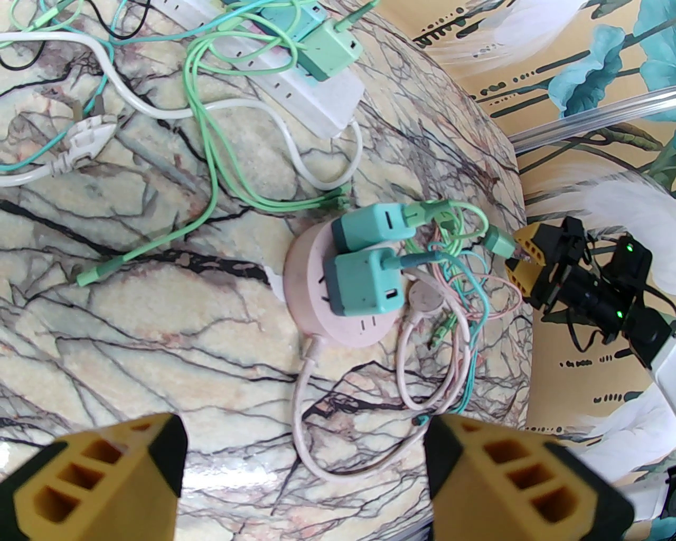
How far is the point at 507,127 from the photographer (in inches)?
27.71

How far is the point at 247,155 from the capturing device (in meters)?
0.254

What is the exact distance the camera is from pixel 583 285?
33.2cm

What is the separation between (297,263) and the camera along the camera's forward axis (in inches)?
9.77

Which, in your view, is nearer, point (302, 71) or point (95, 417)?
point (95, 417)

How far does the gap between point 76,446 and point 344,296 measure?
18.7 centimetres

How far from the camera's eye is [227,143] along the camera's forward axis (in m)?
0.237

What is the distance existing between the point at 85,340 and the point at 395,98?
412 millimetres

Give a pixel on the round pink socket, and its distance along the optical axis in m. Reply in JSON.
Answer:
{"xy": [306, 308], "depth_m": 0.239}

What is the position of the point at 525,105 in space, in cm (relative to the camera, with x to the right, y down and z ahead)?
(48.7, -34.6, 61.1)

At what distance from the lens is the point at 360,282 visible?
0.711 feet

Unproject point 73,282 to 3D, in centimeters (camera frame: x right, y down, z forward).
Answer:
(-13.4, 1.3, 16.8)

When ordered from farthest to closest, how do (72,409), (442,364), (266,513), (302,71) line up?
(442,364) → (302,71) → (266,513) → (72,409)

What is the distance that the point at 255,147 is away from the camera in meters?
0.259

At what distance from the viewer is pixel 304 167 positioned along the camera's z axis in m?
0.262

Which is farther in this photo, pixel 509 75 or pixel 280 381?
pixel 509 75

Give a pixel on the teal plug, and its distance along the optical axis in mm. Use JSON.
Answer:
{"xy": [362, 279], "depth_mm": 215}

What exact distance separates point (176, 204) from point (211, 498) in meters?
0.201

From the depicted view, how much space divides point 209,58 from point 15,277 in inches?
8.57
